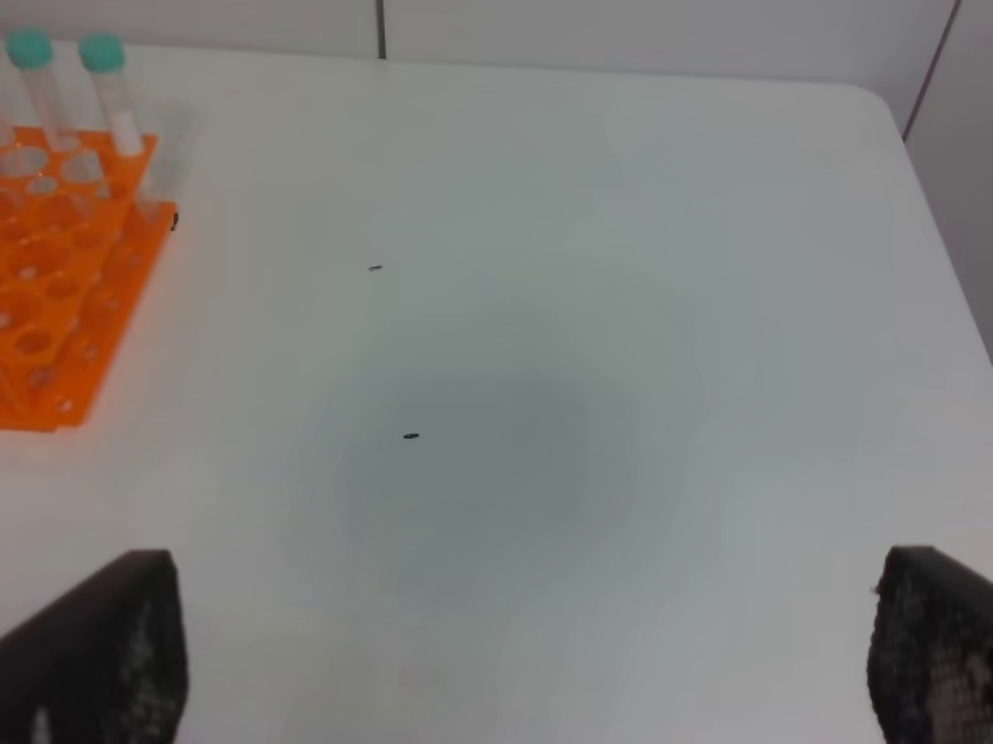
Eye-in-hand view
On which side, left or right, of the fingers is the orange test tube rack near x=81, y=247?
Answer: Left
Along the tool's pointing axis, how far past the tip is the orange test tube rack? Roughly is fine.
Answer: Approx. 379 millimetres
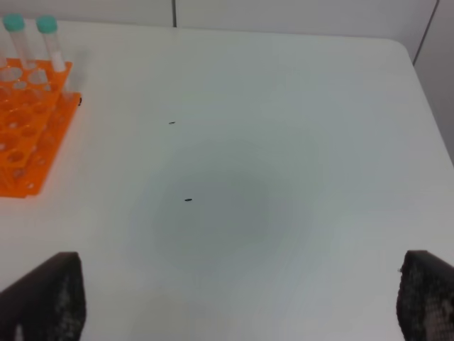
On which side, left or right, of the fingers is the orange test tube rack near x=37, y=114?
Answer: Left
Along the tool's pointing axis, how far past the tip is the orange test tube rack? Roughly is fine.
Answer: Approx. 375 millimetres
